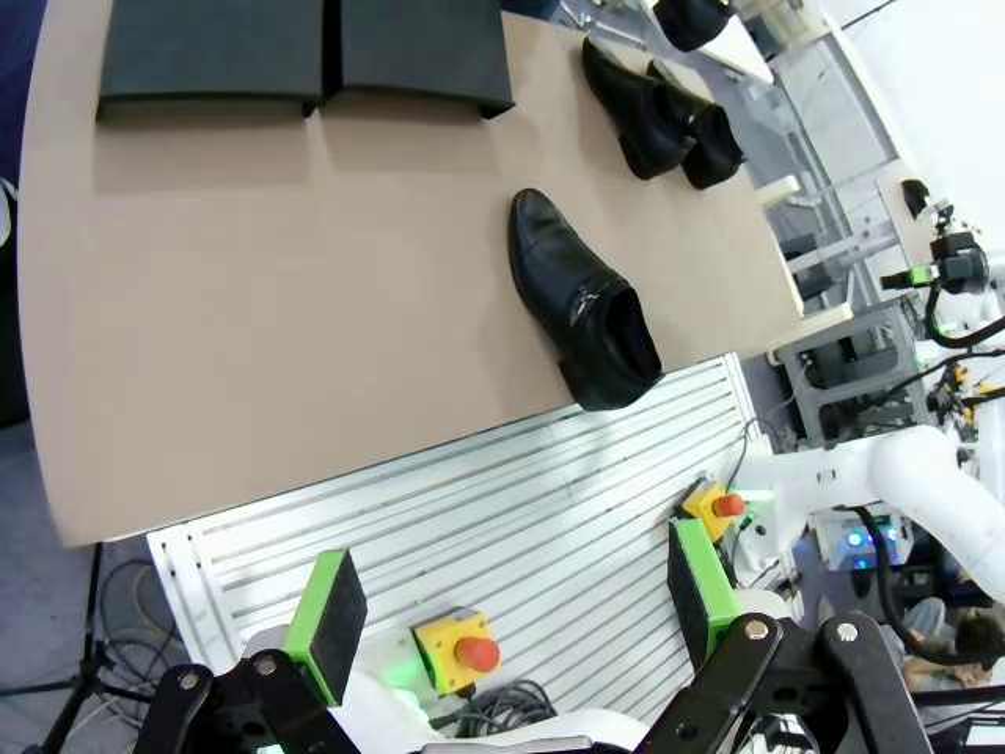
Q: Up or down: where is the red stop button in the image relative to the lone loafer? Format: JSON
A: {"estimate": "down"}
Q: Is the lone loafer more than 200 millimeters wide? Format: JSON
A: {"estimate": false}
